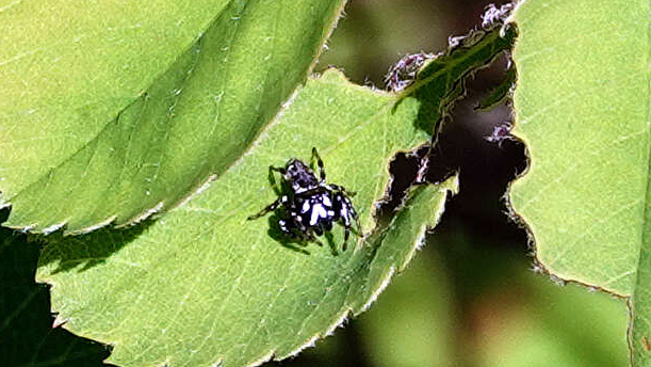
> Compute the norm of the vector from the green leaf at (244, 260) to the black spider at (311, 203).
0.007 m.
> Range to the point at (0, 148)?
0.113 m.
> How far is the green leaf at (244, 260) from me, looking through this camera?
0.122 m.
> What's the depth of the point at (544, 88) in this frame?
0.111 m.
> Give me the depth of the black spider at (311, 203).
0.117 m.
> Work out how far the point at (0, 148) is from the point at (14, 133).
0.001 m.
